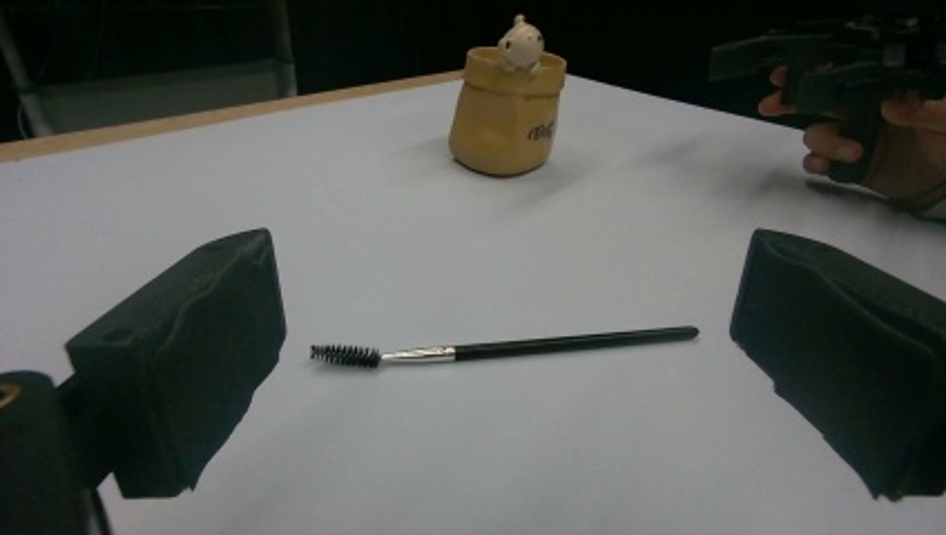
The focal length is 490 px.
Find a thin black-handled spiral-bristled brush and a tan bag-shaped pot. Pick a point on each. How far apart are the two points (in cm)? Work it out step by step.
Thin black-handled spiral-bristled brush: pixel (346, 355), depth ≈ 19.1 cm
Tan bag-shaped pot: pixel (507, 103), depth ≈ 33.4 cm
Offset across the image ≈ 16.5 cm
Depth offset = 33.4 − 19.1 = 14.3 cm
Distance = √(offset across the image² + depth offset²) = √(16.5² + 14.3²) = 21.8 cm
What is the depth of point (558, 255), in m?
0.28
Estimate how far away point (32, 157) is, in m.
0.36
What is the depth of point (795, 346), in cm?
7.5
